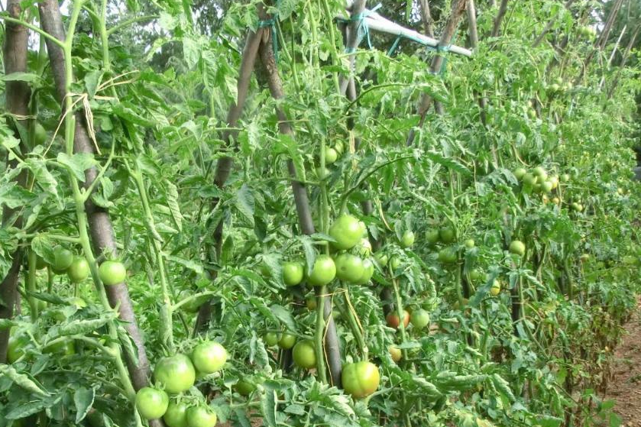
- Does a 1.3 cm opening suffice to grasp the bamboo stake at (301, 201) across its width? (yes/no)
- no
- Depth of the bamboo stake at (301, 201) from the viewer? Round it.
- Roughly 145 cm.
